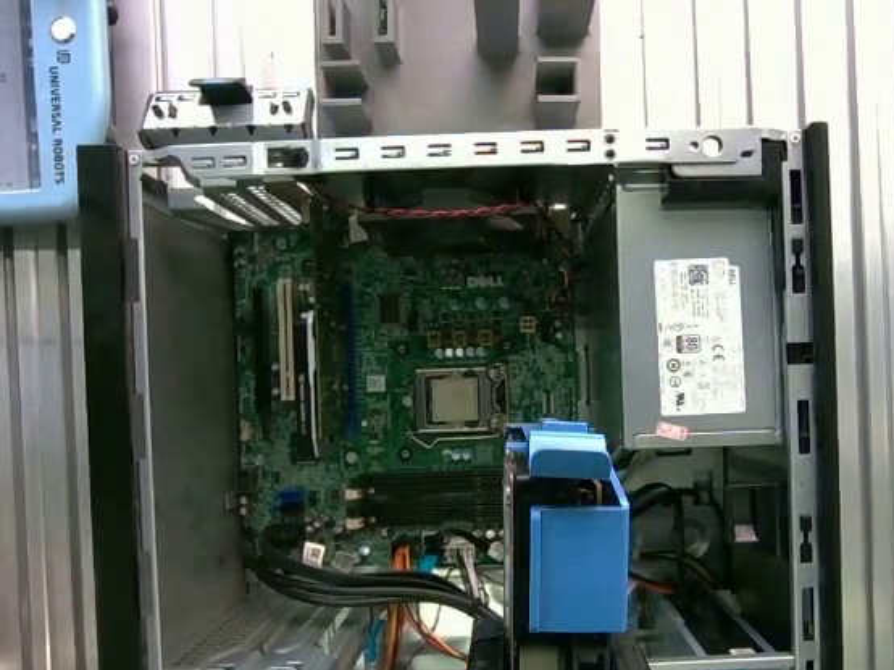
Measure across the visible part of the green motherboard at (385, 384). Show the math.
True size ≈ 24.1 cm
Edges: (238, 389), (575, 378)
Size in pixels = √((575 - 238)² + (389 - 378)²) = 337 px
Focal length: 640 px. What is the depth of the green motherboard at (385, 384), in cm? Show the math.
Distance = focal length × true size / size in pixels = 640 × 24.1 / 337 = 45.8 cm
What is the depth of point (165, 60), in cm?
47.2
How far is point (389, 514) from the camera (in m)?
0.452
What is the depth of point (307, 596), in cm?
38.6
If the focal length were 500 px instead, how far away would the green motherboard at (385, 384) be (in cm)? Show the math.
Distance = focal length × true size / size in pixels = 500 × 24.1 / 337 = 35.8 cm
